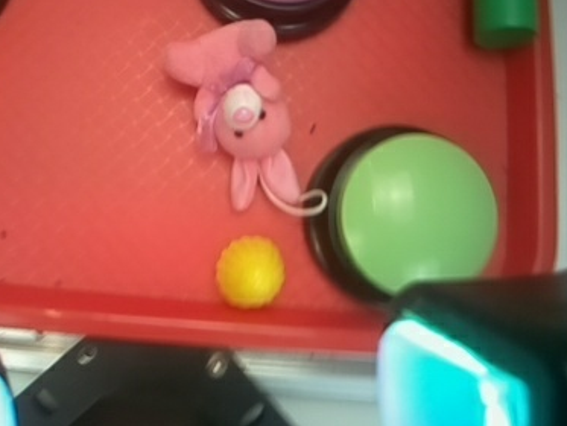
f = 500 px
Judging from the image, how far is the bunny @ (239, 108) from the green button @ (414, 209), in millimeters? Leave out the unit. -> 97
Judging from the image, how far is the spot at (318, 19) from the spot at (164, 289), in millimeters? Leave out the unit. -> 170
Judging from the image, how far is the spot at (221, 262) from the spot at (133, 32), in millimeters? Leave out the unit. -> 138
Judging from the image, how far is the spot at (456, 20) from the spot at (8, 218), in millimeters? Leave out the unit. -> 281
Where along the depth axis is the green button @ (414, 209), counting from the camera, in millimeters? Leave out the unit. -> 247
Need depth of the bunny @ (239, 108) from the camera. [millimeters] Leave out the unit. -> 249
